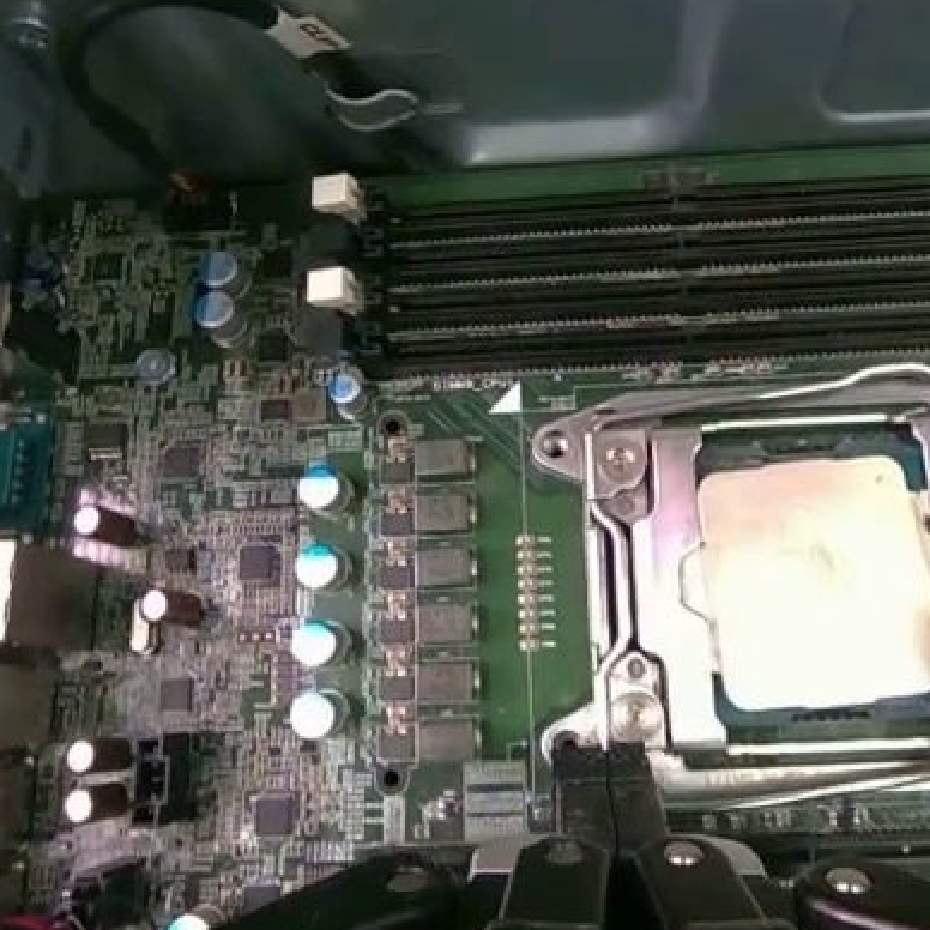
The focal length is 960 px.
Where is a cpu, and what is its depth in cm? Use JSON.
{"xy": [825, 588], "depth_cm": 16.8}
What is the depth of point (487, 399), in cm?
19.0
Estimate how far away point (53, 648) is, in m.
0.17
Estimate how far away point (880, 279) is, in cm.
19.0
